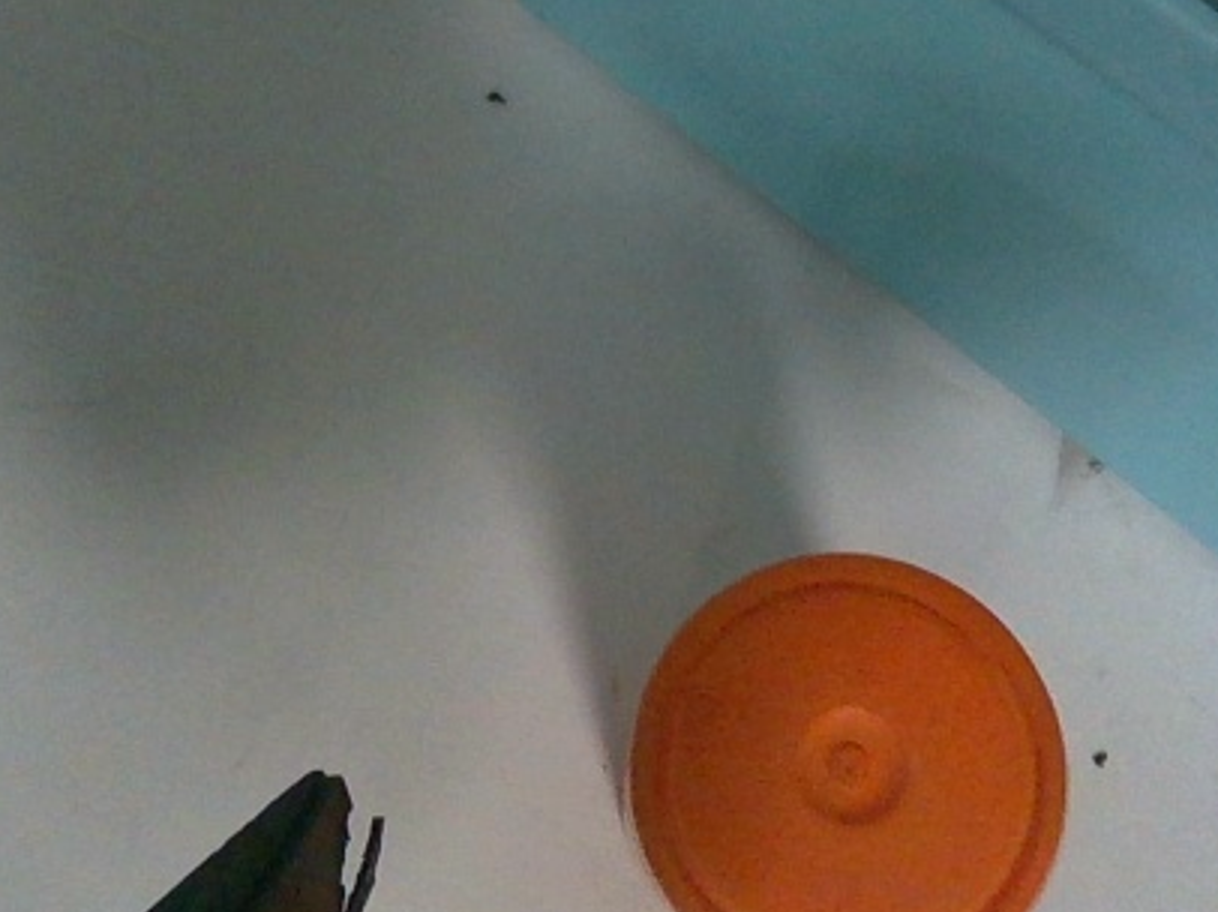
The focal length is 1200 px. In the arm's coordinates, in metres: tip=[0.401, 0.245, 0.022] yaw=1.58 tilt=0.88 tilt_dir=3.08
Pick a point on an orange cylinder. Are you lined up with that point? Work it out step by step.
Orange cylinder: at (850, 769)
Going straight down, the gripper lands at: (747, 809)
Offset right in the picture ≈ 0.010 m
Offset up in the picture ≈ 0.005 m
Picture right, in the arm's axes = (cos(yaw), sin(yaw)) = (cos(1.58), sin(1.58)) = (-0.009, 1.000)
Picture up, in the arm's axes = (-sin(yaw), cos(yaw)) = (-1.000, -0.009)
Move = offset right × picture right + offset up × picture up = 0.010 × (-0.009, 1.000) + 0.005 × (-1.000, -0.009) = (-0.005, 0.010) m
Target = tip + move = (0.401, 0.245) + (-0.005, 0.010) = (0.396, 0.255) m
Length of the move = √((-0.005)² + 0.010²) = 0.011 m
Lined up (within 0.02 m)? 0.011 < 0.02, so yes
